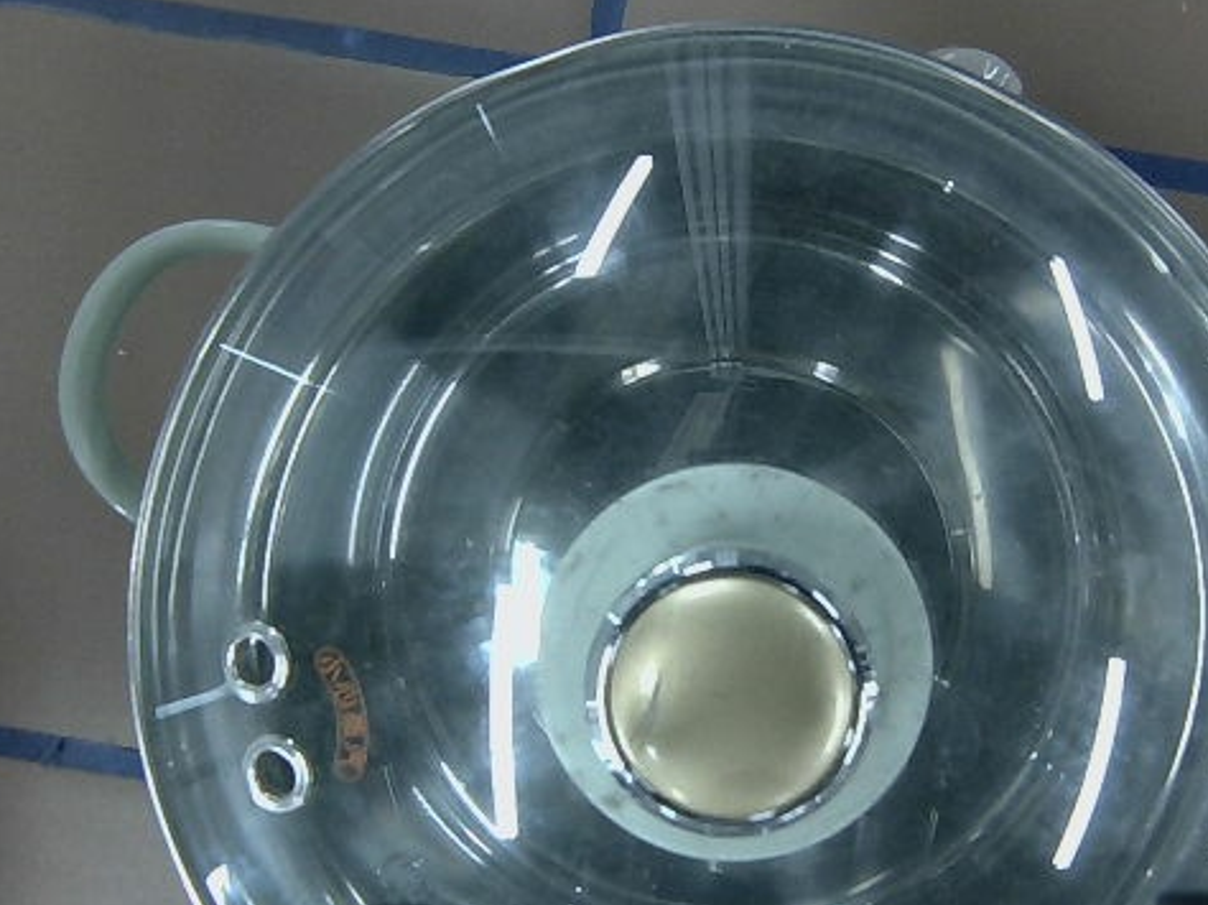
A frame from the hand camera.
> Can I get the width of the beige knob? [cm] Digits only.
3.8
> The beige knob — depth? [cm] Digits only.
17.8
